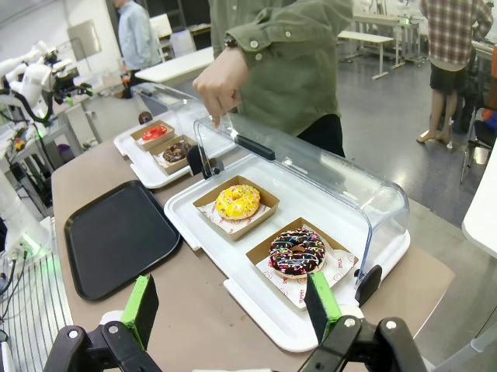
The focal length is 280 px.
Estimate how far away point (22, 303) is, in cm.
63.6
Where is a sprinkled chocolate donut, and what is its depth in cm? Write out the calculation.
Location: (297, 251)
Edges: (271, 264), (322, 241)
Size in pixels = sqrt((322 - 271)**2 + (264 - 241)**2) = 56 px
True size ~ 9.1 cm
Depth = focal length * true size / size in pixels = 280 * 9.1 / 56 = 45.5 cm
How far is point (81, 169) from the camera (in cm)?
91.1
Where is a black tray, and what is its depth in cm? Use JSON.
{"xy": [119, 234], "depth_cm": 60.8}
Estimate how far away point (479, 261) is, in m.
1.101
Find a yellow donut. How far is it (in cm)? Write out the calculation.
Location: (237, 201)
Edges: (216, 202), (258, 202)
Size in pixels = 258 - 216 = 42 px
True size ~ 8.9 cm
Depth = focal length * true size / size in pixels = 280 * 8.9 / 42 = 59.3 cm
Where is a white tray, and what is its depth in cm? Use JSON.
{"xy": [285, 323], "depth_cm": 37.8}
